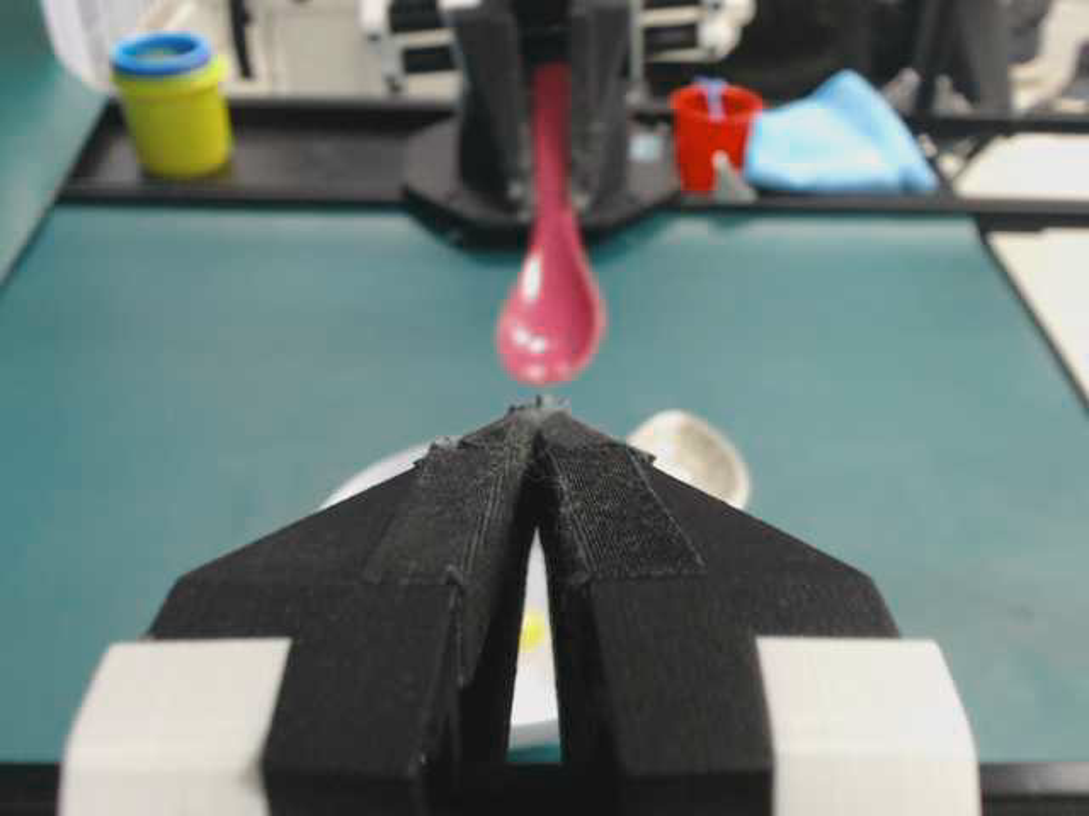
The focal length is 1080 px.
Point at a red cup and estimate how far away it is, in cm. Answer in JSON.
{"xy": [710, 131], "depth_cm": 79.7}
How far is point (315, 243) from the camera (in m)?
0.731
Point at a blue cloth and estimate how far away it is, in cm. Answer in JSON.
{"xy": [844, 135], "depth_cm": 84.7}
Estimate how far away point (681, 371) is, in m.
0.619
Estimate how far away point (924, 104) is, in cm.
108.2
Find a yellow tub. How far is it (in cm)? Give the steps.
Position in the image: (171, 102)
Endpoints: (163, 33), (180, 178)
Apparent size = √((180 − 163)² + (178 − 33)²) = 146 px
Real size ≈ 10.8 cm
Depth = focal length × real size / apparent size = 1080 × 10.8 / 146 = 79.9 cm
